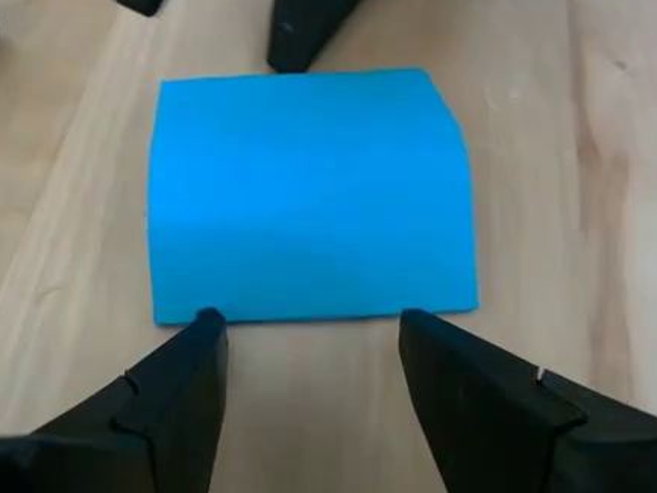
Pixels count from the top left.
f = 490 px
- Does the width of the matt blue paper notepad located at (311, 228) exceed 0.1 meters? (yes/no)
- no
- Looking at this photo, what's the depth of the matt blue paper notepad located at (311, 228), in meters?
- Depth: 0.111 meters.
